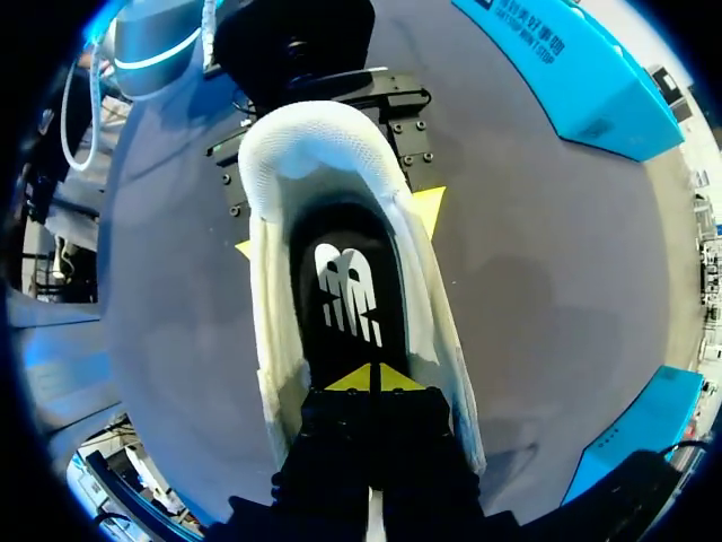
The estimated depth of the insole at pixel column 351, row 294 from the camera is 122 mm.
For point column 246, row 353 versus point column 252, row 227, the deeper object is point column 246, row 353.
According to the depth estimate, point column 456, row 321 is 166 mm from the camera.
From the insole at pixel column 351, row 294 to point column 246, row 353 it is 111 mm.
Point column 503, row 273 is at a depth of 168 mm.
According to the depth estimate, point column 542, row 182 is 172 mm from the camera.
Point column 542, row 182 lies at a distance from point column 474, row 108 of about 95 mm.
